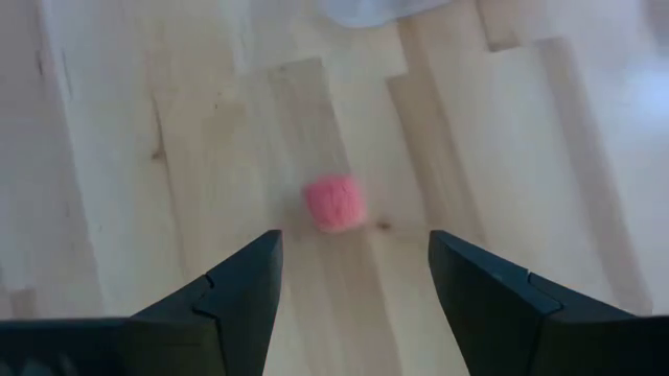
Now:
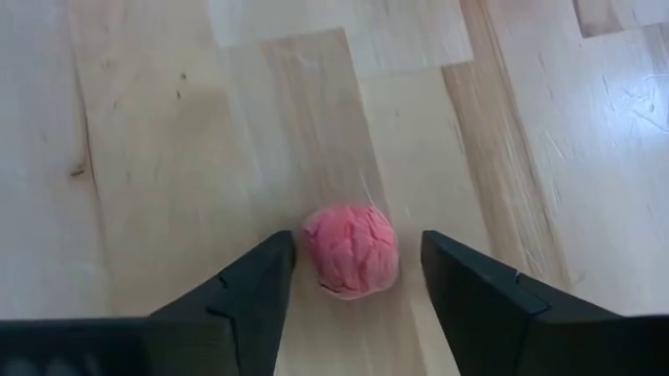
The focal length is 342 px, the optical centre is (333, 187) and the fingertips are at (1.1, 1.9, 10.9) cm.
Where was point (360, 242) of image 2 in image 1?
[336, 196]
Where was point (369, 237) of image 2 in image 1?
[342, 192]
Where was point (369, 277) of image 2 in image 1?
[342, 216]
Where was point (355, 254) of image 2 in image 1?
[334, 203]
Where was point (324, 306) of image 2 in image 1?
[316, 237]
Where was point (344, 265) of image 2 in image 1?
[327, 211]
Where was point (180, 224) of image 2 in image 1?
[219, 190]
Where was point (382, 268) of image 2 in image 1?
[350, 210]
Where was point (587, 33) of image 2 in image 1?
[493, 49]
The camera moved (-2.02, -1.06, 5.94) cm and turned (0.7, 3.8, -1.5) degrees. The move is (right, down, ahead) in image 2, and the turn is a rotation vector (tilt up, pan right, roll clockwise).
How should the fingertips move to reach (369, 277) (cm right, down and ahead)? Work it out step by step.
In image 1: (342, 216)
Lens distortion: small
Corrected for the turn = (342, 216) rotated by (-0.7, -3.8, 1.5) degrees = (318, 220)
Disparity in y = 220 - 277 = -57 px
Pixels from centre = 220 - 187 = 33 px
Depth = (focal length * move down - pixels from centre * move ahead) / disparity = (342 * (-1.06) - 33 * 5.94) / (-57) = (-362.52 - 196.02) / (-57) = -558.54 / (-57) = 9.8 cm
Right of the camera = (x - centre x) * depth / focal length = (369 - 333) * 9.8 / 342 = 1.0 cm
Down from the camera = (y - centre y) * depth / focal length = (277 - 187) * 9.8 / 342 = 2.6 cm
Offset = (right, down, depth) - fingertips = (1.0, 2.6, 9.8) - (1.1, 1.9, 10.9) = (-0.1, 0.7, -1.1) cm
Is that point where the fingertips would close? yes
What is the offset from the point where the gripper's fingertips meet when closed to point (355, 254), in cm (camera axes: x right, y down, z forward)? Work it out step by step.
In image 1: (334, 203)
Lens distortion: small
Corrected for the turn = (334, 203) rotated by (-0.7, -3.8, 1.5) degrees = (311, 207)
Disparity in y = 207 - 254 = -47 px
Pixels from centre = 207 - 187 = 20 px
Depth = (focal length * move down - pixels from centre * move ahead) / disparity = (342 * (-1.06) - 20 * 5.94) / (-47) = (-362.52 - 118.8) / (-47) = -481.32 / (-47) = 10.2 cm
Right of the camera = (x - centre x) * depth / focal length = (355 - 333) * 10.2 / 342 = 0.7 cm
Down from the camera = (y - centre y) * depth / focal length = (254 - 187) * 10.2 / 342 = 2.0 cm
Offset = (right, down, depth) - fingertips = (0.7, 2.0, 10.2) - (1.1, 1.9, 10.9) = (-0.4, 0.1, -0.7) cm
Is that point where the fingertips would close? yes
